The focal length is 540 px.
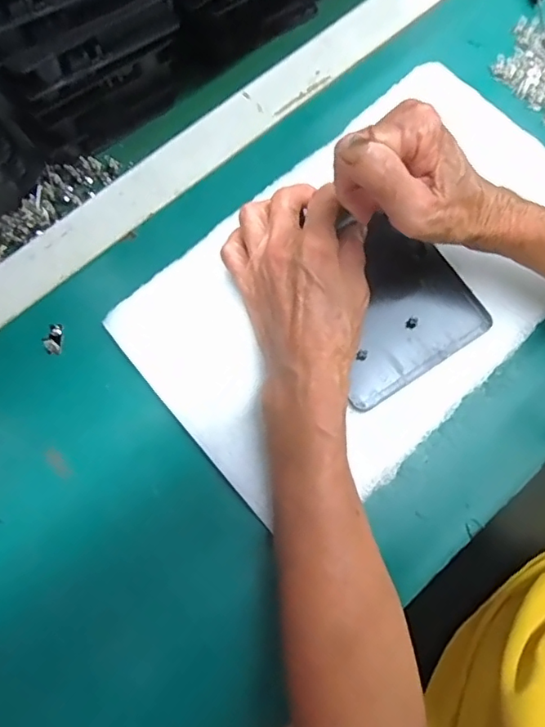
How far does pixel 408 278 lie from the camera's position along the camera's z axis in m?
0.37

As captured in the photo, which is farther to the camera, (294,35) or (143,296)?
(294,35)

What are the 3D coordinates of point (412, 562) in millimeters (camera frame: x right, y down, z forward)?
(83, 118, 318)

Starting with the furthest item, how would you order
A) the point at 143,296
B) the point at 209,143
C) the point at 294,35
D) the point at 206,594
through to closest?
1. the point at 294,35
2. the point at 209,143
3. the point at 143,296
4. the point at 206,594

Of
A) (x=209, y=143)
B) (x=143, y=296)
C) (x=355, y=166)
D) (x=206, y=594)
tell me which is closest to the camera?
(x=355, y=166)

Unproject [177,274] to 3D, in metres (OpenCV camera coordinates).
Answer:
(-0.063, -0.060, 0.359)

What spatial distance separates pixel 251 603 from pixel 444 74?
39.6 centimetres

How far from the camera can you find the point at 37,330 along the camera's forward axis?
35.8cm

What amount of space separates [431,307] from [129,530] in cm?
23.9

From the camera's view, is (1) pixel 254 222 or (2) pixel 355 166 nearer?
(2) pixel 355 166

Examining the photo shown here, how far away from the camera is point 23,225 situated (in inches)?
15.15

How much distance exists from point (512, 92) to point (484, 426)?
26.0cm

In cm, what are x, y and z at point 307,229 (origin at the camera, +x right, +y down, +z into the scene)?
(2.0, -7.7, 30.6)

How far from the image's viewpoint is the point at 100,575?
1.044 feet

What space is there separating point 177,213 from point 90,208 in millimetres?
62

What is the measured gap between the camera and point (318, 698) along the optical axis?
263 mm

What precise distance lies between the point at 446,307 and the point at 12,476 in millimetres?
299

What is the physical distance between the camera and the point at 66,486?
32.7 cm

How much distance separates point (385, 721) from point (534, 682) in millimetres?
91

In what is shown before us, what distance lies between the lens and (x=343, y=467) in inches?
11.41

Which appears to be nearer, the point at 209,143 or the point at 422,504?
the point at 422,504

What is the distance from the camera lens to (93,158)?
0.40 m

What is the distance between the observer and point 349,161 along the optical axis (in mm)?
263
